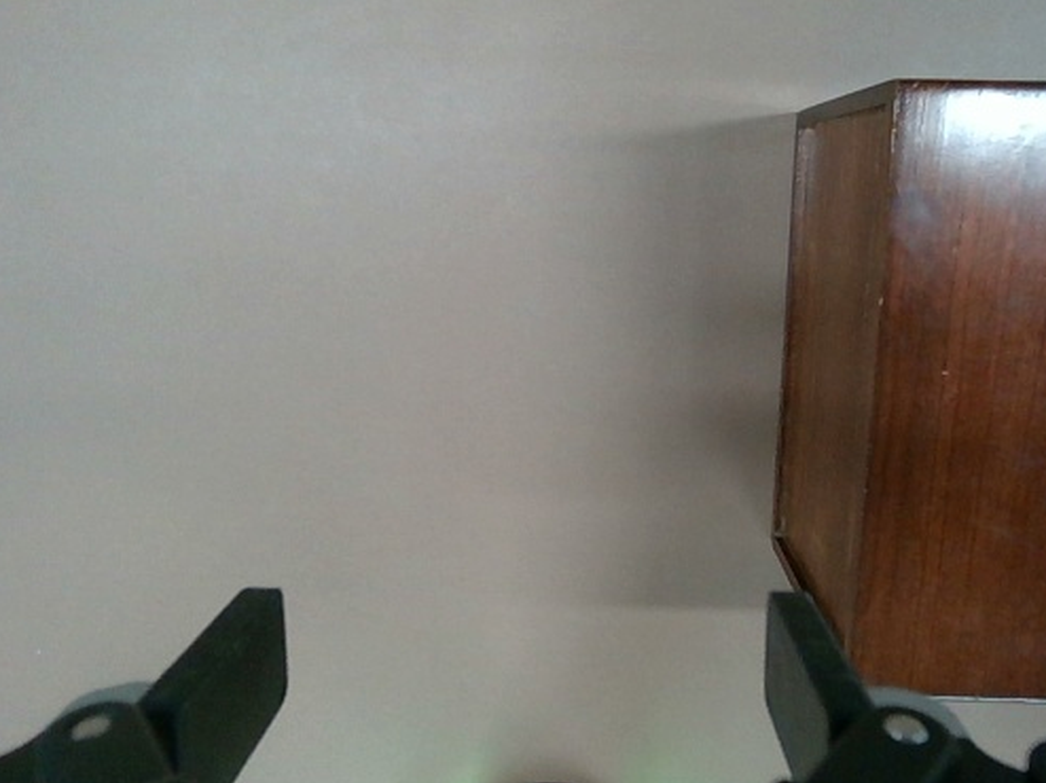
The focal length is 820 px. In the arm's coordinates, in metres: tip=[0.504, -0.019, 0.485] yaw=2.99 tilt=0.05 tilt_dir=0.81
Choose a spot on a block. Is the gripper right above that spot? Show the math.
Block: at (1015, 453)
Where the gripper would land: (583, 321)
Offset right in the image: about 0.238 m
Offset up in the image: about -0.049 m
Image right, in the arm's axes = (cos(yaw), sin(yaw)) = (cos(2.99), sin(2.99)) = (-0.989, 0.151)
Image up, in the arm's axes = (-sin(yaw), cos(yaw)) = (-0.151, -0.989)
Move = offset right * image right + offset up * image up = 0.238 * (-0.989, 0.151) + (-0.049) * (-0.151, -0.989) = (-0.228, 0.084) m
Goal = tip + move = (0.504, -0.019) + (-0.228, 0.084) = (0.276, 0.065) m
Length of the move = sqrt((-0.228)^2 + 0.084^2) = 0.243 m
Lined up (within 0.02 m)? 0.243 >= 0.02, so no
